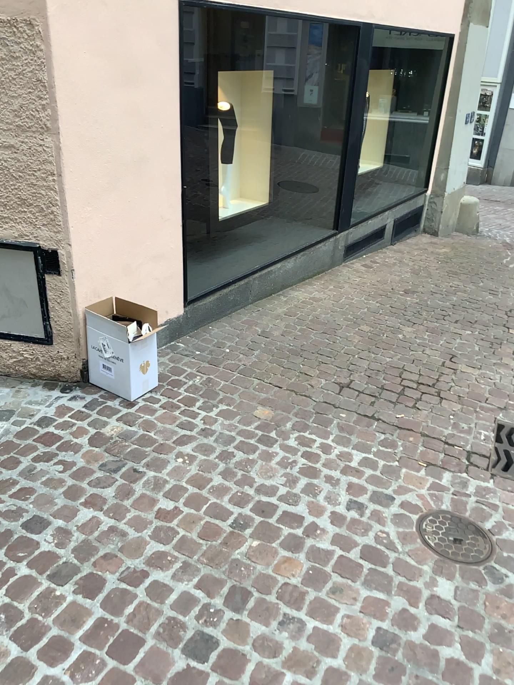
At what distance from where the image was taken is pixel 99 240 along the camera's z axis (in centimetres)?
281

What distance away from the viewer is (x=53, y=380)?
3.03 m

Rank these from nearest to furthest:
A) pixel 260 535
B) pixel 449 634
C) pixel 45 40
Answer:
pixel 449 634 < pixel 260 535 < pixel 45 40

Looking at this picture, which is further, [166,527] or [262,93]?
[262,93]

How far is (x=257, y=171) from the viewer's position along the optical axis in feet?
14.5

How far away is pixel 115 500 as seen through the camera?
7.34 ft

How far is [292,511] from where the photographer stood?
225 centimetres

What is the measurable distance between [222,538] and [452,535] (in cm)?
89

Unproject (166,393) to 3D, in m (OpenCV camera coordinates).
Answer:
(-0.47, 0.31, 3.00)

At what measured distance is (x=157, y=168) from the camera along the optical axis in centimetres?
299

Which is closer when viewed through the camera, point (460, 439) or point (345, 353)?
point (460, 439)

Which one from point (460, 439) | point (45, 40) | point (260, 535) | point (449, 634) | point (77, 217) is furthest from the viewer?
point (460, 439)

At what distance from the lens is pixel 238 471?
246 cm

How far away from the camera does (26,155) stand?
2555 millimetres

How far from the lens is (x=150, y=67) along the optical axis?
2736 millimetres

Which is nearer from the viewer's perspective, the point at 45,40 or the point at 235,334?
the point at 45,40

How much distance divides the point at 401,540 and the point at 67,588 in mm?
1203

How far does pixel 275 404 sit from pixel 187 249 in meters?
1.99

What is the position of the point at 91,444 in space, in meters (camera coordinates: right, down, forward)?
(-0.74, 0.49, 2.56)

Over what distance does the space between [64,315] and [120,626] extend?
63.0 inches

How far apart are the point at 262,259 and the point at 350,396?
1.64 m

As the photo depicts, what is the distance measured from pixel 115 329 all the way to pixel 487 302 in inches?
135

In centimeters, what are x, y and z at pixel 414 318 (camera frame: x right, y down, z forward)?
(121, -13, 434)
